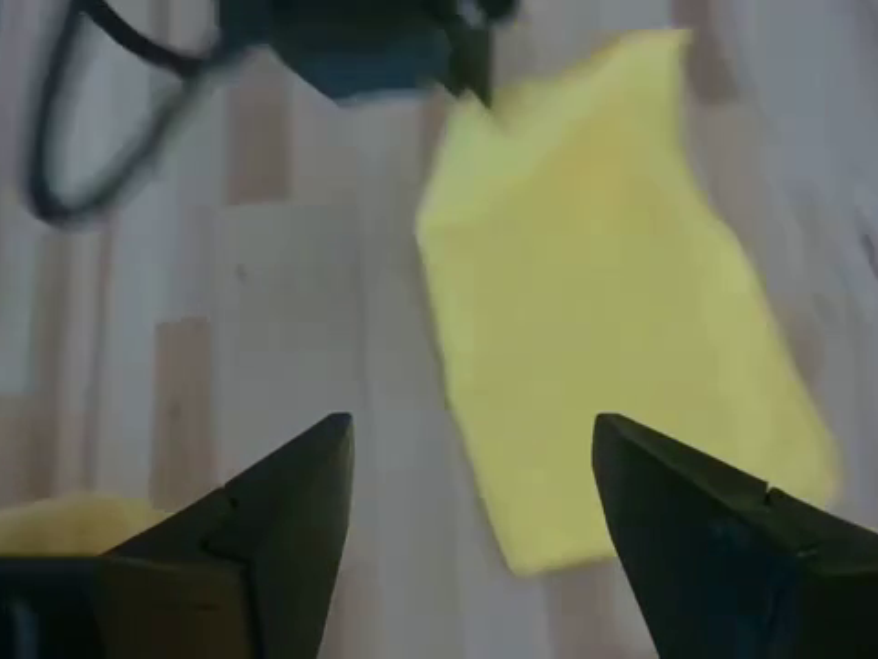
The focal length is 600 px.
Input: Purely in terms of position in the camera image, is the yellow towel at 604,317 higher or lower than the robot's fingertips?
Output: higher
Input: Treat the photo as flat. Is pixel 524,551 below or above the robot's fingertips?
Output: below
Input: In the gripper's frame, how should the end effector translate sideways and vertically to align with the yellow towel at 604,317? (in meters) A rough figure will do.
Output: right: 0.10, down: 0.06
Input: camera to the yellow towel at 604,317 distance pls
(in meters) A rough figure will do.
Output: 0.35
